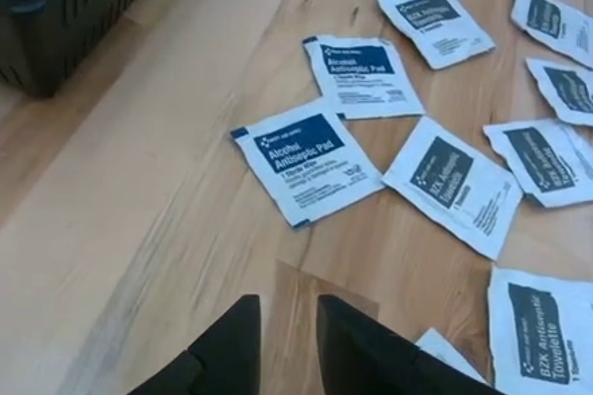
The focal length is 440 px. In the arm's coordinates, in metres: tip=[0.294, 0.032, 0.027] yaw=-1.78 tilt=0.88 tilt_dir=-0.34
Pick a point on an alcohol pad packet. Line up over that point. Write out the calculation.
Alcohol pad packet: at (310, 163)
Where the gripper would land: (265, 358)
Gap right in the picture ≈ 0.020 m
Gap up in the picture ≈ 0.081 m
Picture right, in the arm's axes = (cos(yaw), sin(yaw)) = (cos(-1.78), sin(-1.78)) = (-0.208, -0.978)
Picture up, in the arm's axes = (-sin(yaw), cos(yaw)) = (0.978, -0.208)
Move = gap right × picture right + gap up × picture up = 0.020 × (-0.208, -0.978) + 0.081 × (0.978, -0.208) = (0.075, -0.036) m
New position = tip + move = (0.294, 0.032) + (0.075, -0.036) = (0.369, -0.004) m
Distance to move = √(0.075² + (-0.036)²) = 0.083 m
Already lined up (within 0.02 m)? 0.083 ≥ 0.02, so no
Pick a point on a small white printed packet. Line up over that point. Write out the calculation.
Small white printed packet: at (358, 68)
Where the gripper would land: (265, 358)
Gap right in the picture ≈ 0.048 m
Gap up in the picture ≈ 0.143 m
Picture right, in the arm's axes = (cos(yaw), sin(yaw)) = (cos(-1.78), sin(-1.78)) = (-0.208, -0.978)
Picture up, in the arm's axes = (-sin(yaw), cos(yaw)) = (0.978, -0.208)
Move = gap right × picture right + gap up × picture up = 0.048 × (-0.208, -0.978) + 0.143 × (0.978, -0.208) = (0.130, -0.077) m
New position = tip + move = (0.294, 0.032) + (0.130, -0.077) = (0.424, -0.045) m
Distance to move = √(0.130² + (-0.077)²) = 0.151 m
Already lined up (within 0.02 m)? 0.151 ≥ 0.02, so no
